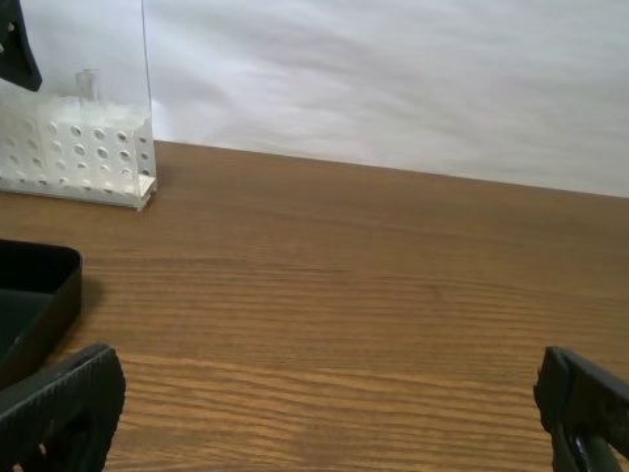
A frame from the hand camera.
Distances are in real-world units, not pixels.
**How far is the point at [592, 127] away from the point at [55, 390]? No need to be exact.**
698 mm

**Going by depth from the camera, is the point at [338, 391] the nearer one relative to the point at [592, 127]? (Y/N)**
Y

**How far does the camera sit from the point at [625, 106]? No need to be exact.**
571 mm

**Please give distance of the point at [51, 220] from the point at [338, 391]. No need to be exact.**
325 mm

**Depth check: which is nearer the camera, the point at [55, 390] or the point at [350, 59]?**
the point at [55, 390]

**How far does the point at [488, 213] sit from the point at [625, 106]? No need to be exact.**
248 mm

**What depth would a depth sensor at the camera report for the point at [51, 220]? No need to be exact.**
424 mm

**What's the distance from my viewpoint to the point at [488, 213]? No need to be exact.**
554 mm

